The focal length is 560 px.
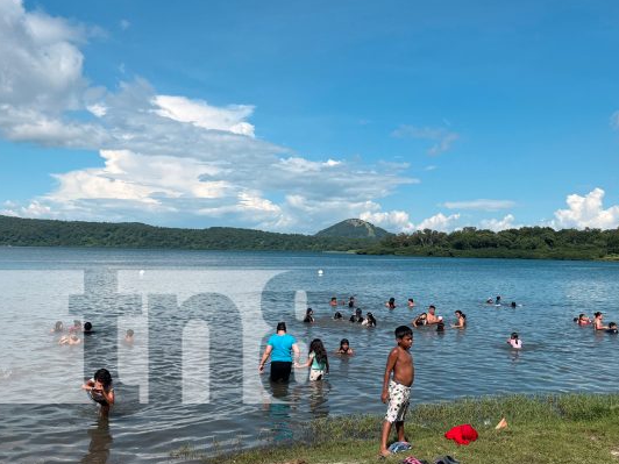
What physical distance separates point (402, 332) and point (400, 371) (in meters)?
0.74

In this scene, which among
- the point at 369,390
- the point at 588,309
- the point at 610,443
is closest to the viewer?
the point at 610,443

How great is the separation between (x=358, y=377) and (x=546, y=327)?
21373 millimetres

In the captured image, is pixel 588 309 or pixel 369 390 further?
pixel 588 309

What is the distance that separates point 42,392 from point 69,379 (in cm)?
169

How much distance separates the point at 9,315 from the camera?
34172mm

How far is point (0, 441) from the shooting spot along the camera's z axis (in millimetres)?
12143

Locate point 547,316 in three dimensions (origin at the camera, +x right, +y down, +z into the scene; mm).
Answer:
(17951, 6439, 41904)

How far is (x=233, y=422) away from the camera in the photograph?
1383cm

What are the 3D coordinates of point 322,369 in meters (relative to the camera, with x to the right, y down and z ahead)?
(0.44, 4.48, 17.98)

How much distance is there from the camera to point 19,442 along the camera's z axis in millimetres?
12075

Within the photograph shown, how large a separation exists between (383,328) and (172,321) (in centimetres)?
1257

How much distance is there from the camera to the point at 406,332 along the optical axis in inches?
416

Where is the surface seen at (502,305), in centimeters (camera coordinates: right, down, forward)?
(1722, 659, 4968)

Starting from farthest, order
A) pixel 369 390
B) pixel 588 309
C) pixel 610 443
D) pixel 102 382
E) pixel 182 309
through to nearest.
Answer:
pixel 588 309
pixel 182 309
pixel 369 390
pixel 102 382
pixel 610 443

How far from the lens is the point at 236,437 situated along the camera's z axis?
1265 cm

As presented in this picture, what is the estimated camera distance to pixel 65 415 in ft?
46.1

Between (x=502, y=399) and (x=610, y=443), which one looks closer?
(x=610, y=443)

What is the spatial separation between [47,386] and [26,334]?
1187 centimetres

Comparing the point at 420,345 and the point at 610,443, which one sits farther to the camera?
the point at 420,345

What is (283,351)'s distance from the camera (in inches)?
674

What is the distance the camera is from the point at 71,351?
23.0 metres

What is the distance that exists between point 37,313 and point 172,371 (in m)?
20.5
